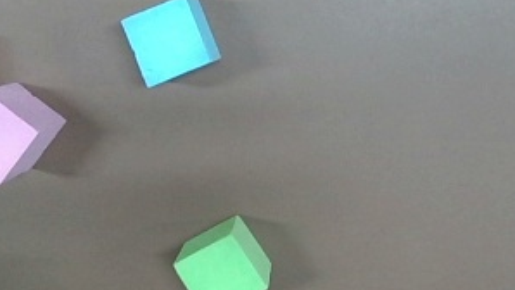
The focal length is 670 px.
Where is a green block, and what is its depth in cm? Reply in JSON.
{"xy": [225, 268], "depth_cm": 57.4}
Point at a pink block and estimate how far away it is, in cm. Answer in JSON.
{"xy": [9, 128], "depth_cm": 56.0}
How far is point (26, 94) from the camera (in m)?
0.610
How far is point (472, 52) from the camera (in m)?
0.616
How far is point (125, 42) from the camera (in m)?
0.617
